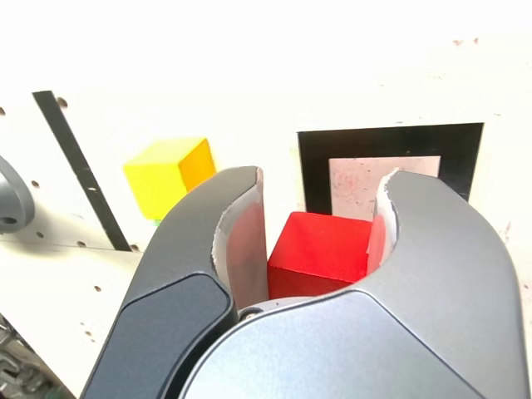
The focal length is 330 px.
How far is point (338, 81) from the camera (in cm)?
17.2
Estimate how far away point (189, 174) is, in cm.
19.4
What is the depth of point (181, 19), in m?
0.18
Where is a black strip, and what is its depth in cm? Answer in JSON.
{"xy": [45, 99], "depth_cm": 23.2}
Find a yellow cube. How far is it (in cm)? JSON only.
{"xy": [170, 168], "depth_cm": 18.4}
